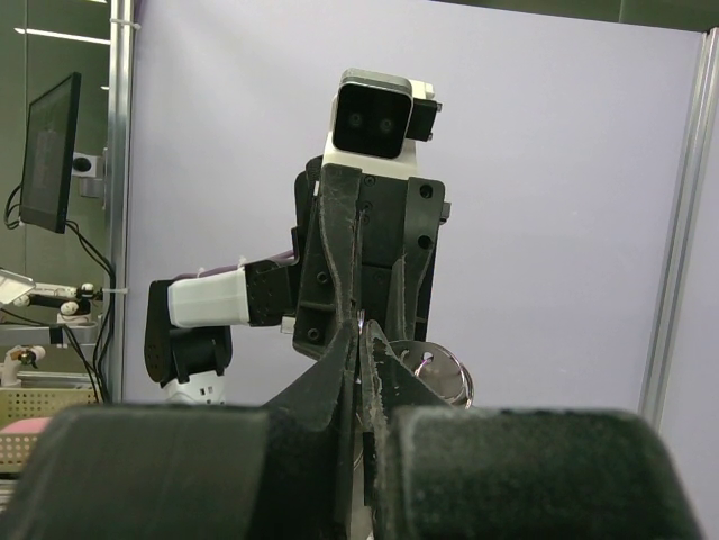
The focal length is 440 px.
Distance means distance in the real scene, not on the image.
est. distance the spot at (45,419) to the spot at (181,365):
28.6 in
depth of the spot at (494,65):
30.3 in
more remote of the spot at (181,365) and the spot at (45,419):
the spot at (45,419)
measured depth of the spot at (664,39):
31.2 in
